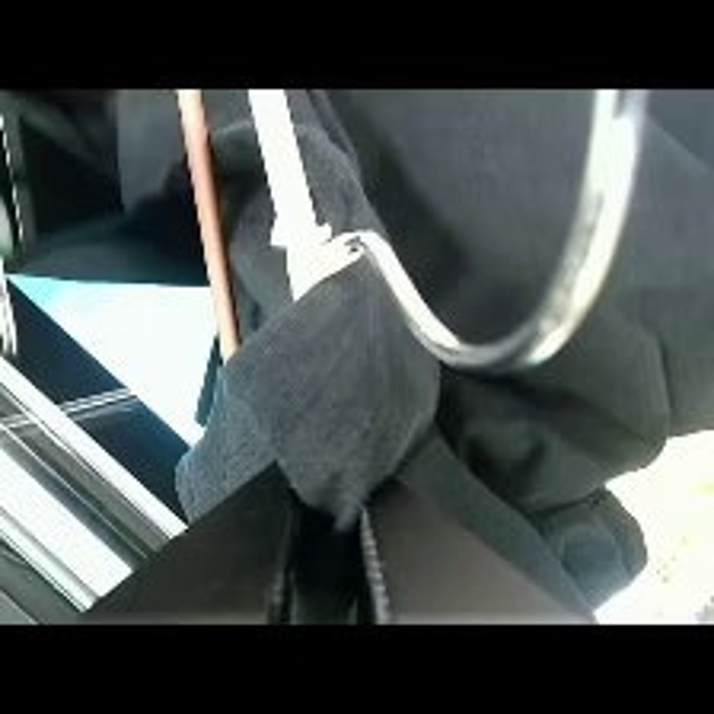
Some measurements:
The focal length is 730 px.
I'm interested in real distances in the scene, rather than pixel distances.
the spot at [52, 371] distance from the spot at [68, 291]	5 centimetres
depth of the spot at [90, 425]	45 centimetres
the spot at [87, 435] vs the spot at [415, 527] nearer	the spot at [415, 527]
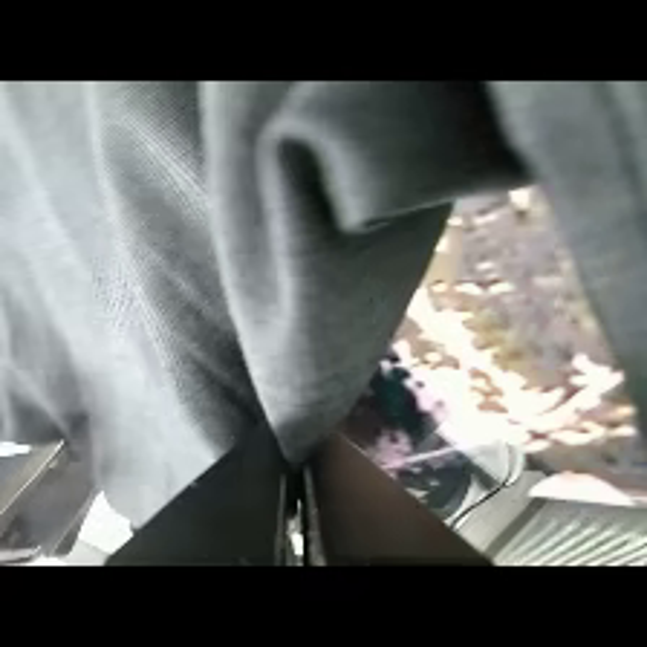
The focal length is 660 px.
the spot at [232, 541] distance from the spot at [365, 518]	2 centimetres
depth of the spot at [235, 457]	14 centimetres
